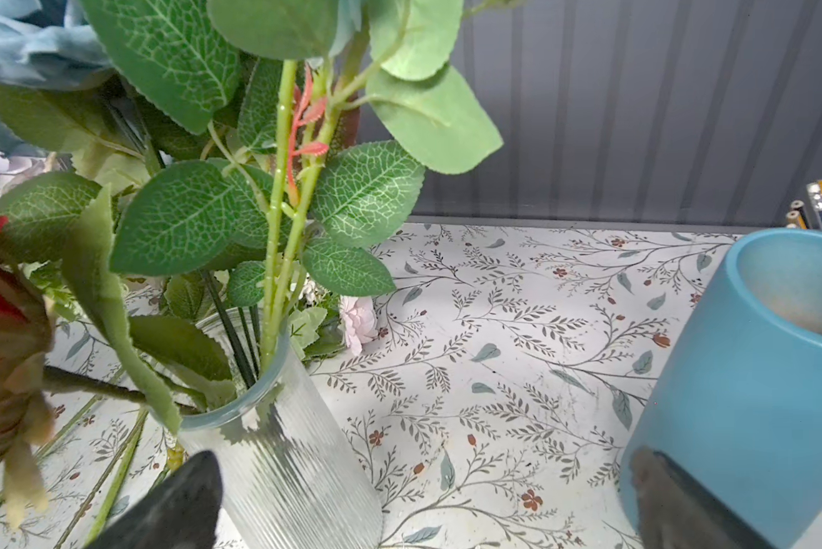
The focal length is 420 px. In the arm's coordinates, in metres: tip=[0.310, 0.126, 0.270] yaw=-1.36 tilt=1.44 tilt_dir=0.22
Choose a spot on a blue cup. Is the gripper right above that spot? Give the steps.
Blue cup: at (809, 339)
Going straight down, the gripper lands: below the picture
Gap right in the picture ≈ 0.139 m
Gap up in the picture ≈ 0.062 m
Picture right, in the arm's axes = (cos(yaw), sin(yaw)) = (cos(-1.36), sin(-1.36)) = (0.209, -0.978)
Picture up, in the arm's axes = (-sin(yaw), cos(yaw)) = (0.978, 0.209)
Move = gap right × picture right + gap up × picture up = 0.139 × (0.209, -0.978) + 0.062 × (0.978, 0.209) = (0.090, -0.123) m
Goal = tip + move = (0.310, 0.126) + (0.090, -0.123) = (0.400, 0.003) m
Distance to move = √(0.090² + (-0.123)²) = 0.152 m
Lined up (within 0.02 m)? 0.152 ≥ 0.02, so no
